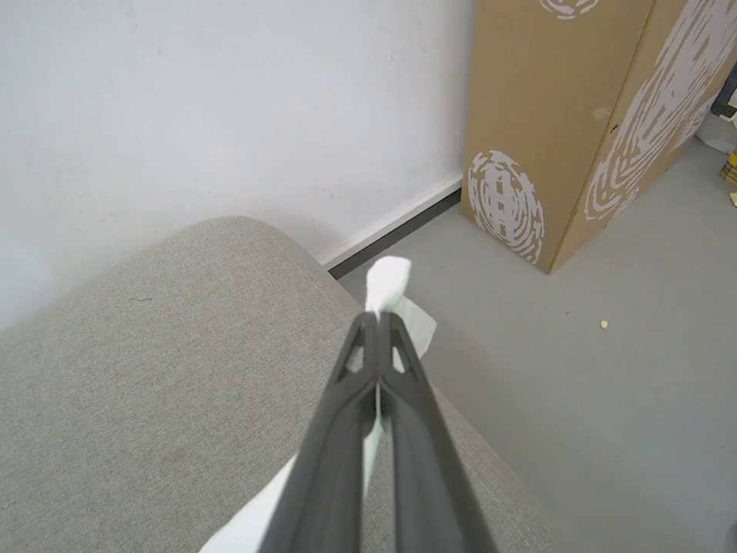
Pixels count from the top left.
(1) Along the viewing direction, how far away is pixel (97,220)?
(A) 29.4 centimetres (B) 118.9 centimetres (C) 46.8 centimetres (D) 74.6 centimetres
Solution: C
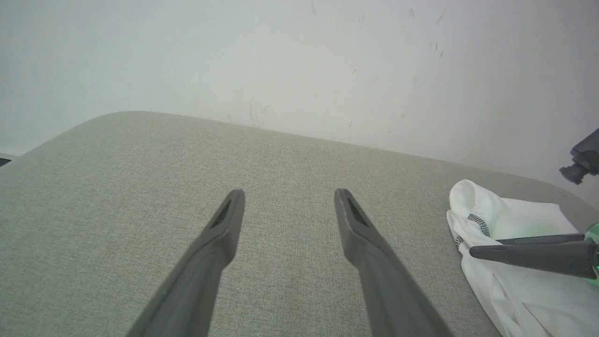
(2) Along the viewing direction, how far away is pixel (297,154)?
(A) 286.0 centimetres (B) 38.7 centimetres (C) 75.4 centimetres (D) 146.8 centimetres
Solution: B
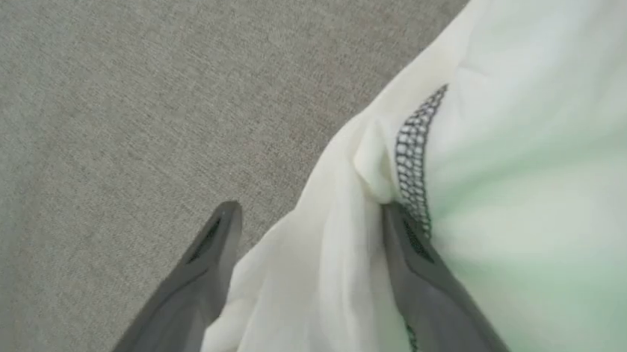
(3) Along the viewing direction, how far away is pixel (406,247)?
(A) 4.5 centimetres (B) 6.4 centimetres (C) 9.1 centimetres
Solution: C
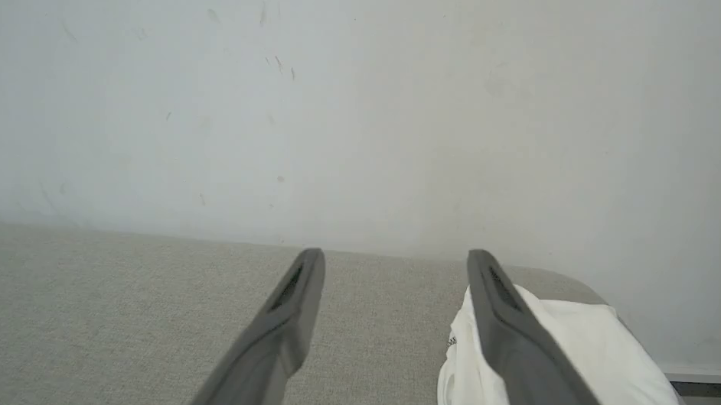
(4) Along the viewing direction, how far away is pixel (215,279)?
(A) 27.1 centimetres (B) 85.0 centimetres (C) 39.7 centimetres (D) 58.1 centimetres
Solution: C
